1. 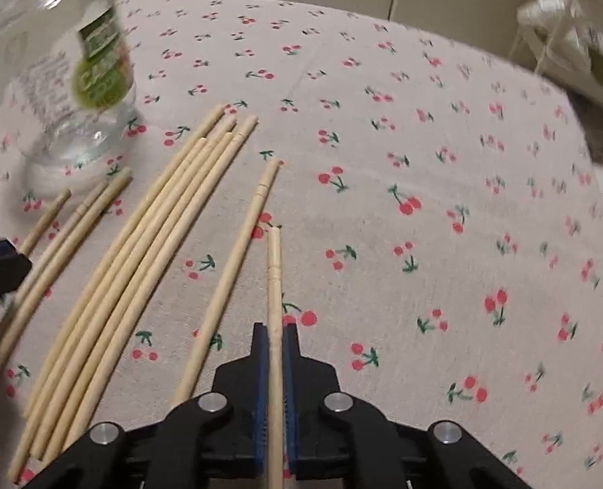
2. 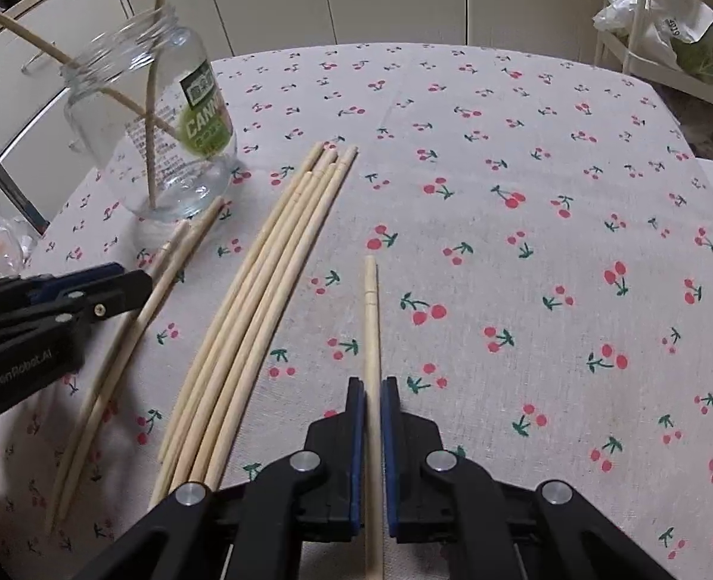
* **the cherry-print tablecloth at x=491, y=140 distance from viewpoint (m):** 0.199
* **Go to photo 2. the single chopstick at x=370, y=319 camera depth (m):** 0.147
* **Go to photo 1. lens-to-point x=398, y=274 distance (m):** 0.146
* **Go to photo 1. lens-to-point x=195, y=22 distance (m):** 0.252
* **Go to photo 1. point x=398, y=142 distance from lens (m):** 0.187
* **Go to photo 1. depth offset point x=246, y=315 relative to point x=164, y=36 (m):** -0.106
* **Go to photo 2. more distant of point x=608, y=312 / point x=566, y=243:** point x=566, y=243
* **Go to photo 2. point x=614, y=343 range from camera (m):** 0.123
